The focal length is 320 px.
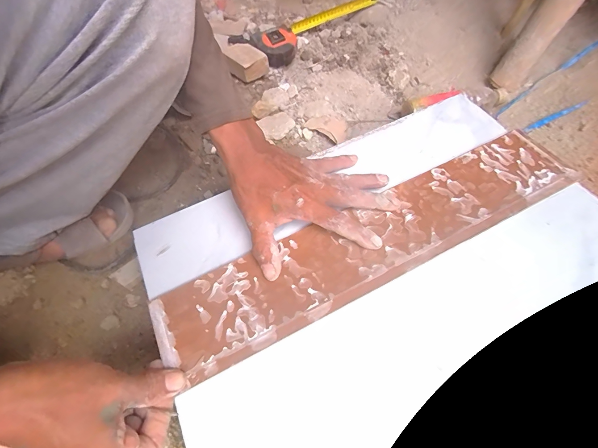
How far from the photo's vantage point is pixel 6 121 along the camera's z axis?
24.6 cm

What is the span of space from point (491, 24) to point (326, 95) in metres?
0.452

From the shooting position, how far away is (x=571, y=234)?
34.8cm

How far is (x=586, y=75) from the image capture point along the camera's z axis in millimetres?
608

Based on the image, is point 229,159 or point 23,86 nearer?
point 23,86

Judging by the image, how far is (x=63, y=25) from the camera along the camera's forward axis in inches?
8.02

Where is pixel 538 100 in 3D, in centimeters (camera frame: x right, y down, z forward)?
(45.8, -23.6, 61.7)

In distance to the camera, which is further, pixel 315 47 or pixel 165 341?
pixel 315 47

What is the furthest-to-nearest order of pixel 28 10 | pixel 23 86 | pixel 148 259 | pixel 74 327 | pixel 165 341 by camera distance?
pixel 74 327, pixel 148 259, pixel 165 341, pixel 23 86, pixel 28 10

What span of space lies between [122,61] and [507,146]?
0.432 metres

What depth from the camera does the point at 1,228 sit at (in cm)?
35.4

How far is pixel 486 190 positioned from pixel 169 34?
0.355 meters

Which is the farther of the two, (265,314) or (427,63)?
(427,63)

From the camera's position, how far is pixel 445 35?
2.443 ft

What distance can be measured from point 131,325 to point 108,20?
336mm

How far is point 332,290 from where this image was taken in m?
0.319

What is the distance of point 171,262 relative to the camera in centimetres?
36.2

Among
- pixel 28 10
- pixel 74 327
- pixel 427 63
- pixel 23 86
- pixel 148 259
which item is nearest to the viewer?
pixel 28 10

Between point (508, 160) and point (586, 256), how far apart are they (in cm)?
13.4

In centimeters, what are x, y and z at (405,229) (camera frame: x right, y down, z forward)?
(11.7, 0.6, 35.3)

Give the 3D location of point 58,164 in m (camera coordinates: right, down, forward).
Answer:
(-0.235, -0.058, 0.315)

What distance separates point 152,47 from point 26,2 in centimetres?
7.2

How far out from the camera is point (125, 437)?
23.5 centimetres
